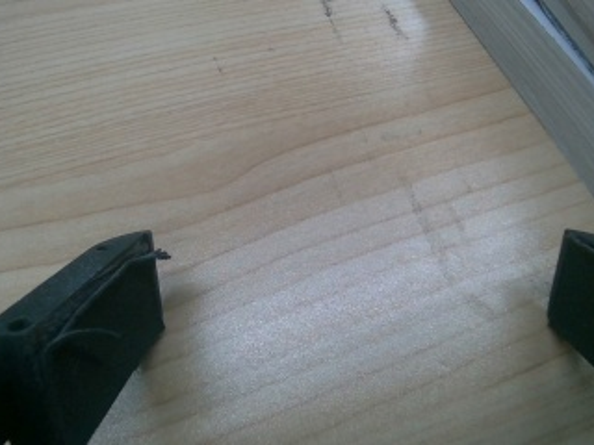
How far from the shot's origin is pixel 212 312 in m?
0.099

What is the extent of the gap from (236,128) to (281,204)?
30mm

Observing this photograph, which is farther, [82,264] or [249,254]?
[249,254]

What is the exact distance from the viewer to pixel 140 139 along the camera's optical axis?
122mm

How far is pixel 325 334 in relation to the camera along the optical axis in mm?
96

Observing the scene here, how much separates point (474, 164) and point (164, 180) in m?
0.089

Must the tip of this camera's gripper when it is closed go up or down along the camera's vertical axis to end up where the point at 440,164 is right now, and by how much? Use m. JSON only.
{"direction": "up", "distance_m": 0.023}

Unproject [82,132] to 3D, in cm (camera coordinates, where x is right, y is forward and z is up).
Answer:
(-6.6, 12.4, 2.8)

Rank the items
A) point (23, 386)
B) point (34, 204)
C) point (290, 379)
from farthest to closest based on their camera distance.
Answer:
point (34, 204) > point (290, 379) > point (23, 386)

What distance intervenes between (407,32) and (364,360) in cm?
11.1

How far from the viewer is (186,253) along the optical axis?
0.347 ft

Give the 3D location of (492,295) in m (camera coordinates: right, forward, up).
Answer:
(0.049, 0.098, -0.018)

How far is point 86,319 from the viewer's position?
65 mm

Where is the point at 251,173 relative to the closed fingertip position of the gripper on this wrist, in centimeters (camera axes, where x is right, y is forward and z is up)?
(-2.7, 0.4, 2.1)

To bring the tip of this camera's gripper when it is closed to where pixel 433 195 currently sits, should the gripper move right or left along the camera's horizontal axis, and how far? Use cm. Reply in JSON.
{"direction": "right", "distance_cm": 2.4}

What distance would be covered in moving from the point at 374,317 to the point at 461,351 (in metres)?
0.021

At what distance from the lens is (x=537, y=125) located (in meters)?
0.120

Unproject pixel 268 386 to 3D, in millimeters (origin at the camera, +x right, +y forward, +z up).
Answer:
(-6, 91, -37)

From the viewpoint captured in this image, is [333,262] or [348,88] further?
[348,88]

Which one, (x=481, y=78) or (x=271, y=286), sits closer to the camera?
(x=271, y=286)

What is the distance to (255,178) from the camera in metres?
0.115

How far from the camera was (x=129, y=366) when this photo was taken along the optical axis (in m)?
0.077

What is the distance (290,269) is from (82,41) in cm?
11.2

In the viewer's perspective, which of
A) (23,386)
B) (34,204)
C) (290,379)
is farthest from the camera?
(34,204)

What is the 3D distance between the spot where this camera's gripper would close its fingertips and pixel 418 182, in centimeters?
2.7

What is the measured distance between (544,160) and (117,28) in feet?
0.486

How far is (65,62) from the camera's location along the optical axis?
13.7cm
